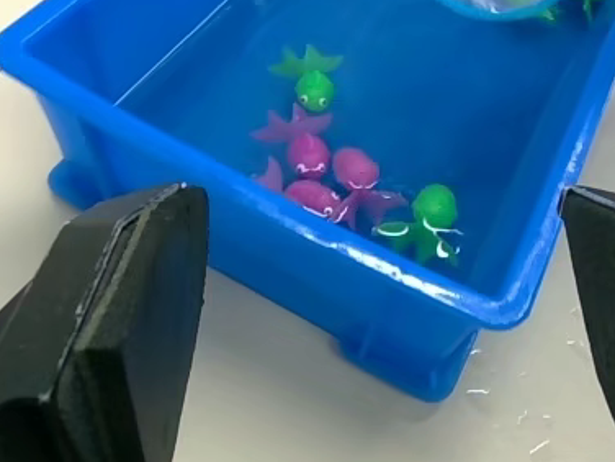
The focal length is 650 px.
[request] Please identify which of the spot at (337,349) and the spot at (154,243) is nearest the camera.
[reply] Of the spot at (337,349) and the spot at (154,243), the shallower in depth is the spot at (154,243).
[request] Range to the spot at (314,185)? Use centimetres.
[reply] Seen from the camera, the spot at (314,185) lies at a depth of 27.2 centimetres.
[request] depth of the spot at (442,233)
Use centimetres.
[reply] Measured from the camera, the spot at (442,233) is 27.3 centimetres away.
[request] How far is the spot at (583,105) from where the picture was taken? Use centimetres.
[reply] The spot at (583,105) is at a depth of 23.2 centimetres.
[request] Quick one: depth of the spot at (125,441)? Use centimetres.
[reply] The range from the camera to the spot at (125,441) is 6.5 centimetres.
[request] How far apart are the spot at (442,233) and the spot at (337,349) in real space, point to point? Use centimetres.
[reply] The Euclidean distance from the spot at (442,233) to the spot at (337,349) measures 6.6 centimetres.
[request] How much distance separates the camera from the spot at (476,456)? Use centimetres.
[reply] Along the camera's viewing axis, the spot at (476,456) is 24.1 centimetres out.
